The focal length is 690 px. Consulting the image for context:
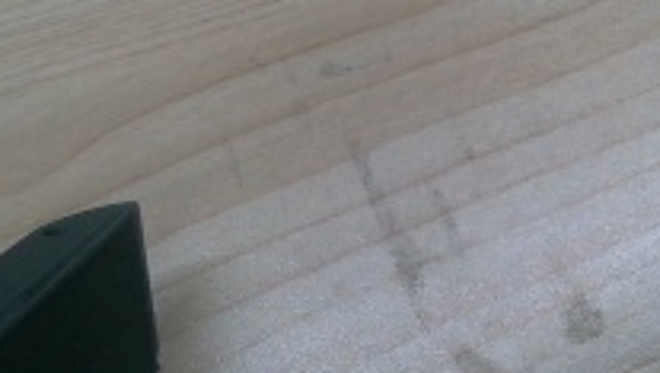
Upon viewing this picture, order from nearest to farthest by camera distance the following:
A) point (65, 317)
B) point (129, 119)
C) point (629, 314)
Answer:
point (65, 317), point (629, 314), point (129, 119)

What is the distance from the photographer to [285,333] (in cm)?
10.9

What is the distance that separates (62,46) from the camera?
0.137 metres

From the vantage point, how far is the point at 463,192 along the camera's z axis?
116mm

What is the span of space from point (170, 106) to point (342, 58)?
0.032 m

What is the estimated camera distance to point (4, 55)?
0.137m

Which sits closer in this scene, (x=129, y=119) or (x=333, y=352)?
(x=333, y=352)

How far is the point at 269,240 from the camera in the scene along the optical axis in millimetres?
116

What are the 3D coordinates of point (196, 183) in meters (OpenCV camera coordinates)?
(-0.022, -0.001, 0.122)

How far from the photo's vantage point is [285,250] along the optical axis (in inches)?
4.53

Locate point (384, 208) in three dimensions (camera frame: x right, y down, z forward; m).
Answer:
(0.009, 0.004, 0.116)

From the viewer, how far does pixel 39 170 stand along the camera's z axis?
0.414 feet

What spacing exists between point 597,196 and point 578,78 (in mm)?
24

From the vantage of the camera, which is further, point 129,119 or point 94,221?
point 129,119

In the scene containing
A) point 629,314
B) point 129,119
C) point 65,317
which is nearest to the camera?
point 65,317

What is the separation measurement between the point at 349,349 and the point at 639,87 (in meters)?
0.070

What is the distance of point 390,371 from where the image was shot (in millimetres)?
105

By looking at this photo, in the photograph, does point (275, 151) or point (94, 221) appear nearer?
point (94, 221)

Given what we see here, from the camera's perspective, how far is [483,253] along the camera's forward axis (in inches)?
4.37

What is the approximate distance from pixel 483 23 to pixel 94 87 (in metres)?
0.073

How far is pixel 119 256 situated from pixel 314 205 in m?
0.041

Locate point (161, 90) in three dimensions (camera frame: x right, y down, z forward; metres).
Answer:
(-0.030, -0.017, 0.131)
